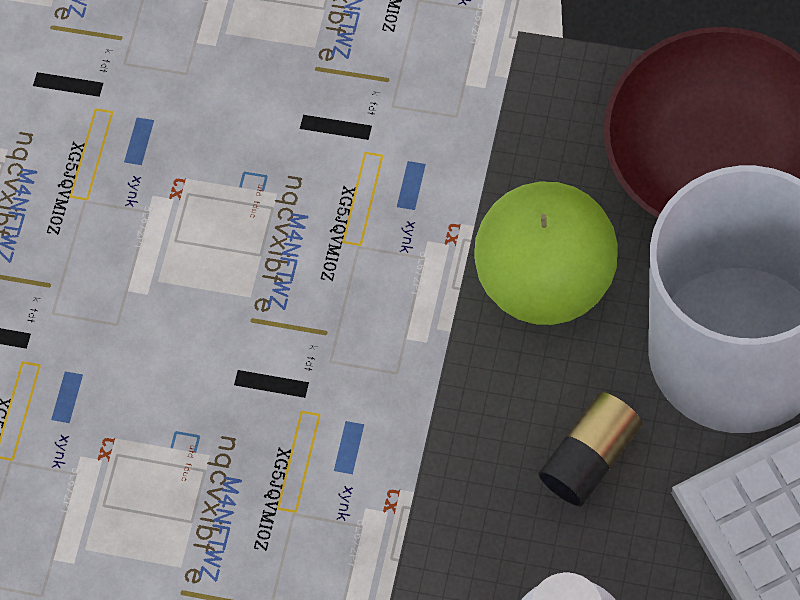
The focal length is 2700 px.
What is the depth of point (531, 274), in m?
1.28
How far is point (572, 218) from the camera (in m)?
1.28
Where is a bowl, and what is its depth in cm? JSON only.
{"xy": [703, 111], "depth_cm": 136.4}
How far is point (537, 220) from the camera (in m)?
1.28
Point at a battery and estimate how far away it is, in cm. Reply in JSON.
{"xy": [590, 449], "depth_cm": 127.4}
